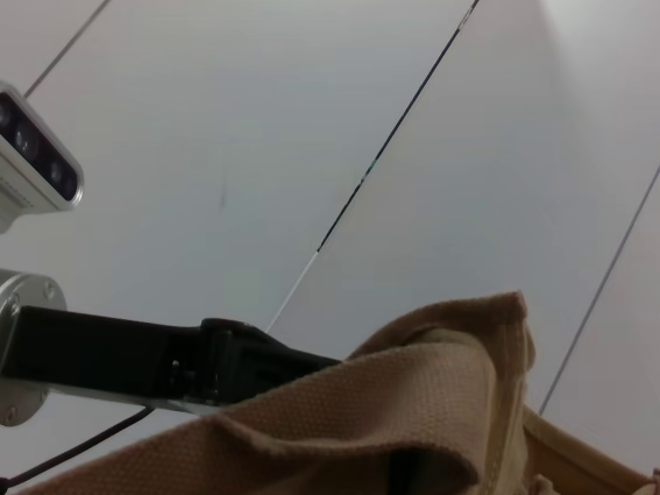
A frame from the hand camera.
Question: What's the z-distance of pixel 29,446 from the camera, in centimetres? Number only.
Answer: 76.5

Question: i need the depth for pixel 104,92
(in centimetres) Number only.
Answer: 74.1

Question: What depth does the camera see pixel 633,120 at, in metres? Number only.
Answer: 0.775

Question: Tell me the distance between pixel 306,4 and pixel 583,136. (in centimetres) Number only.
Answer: 36.9

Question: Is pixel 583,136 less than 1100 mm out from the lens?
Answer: Yes

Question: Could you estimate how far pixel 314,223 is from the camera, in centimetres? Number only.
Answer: 94.1

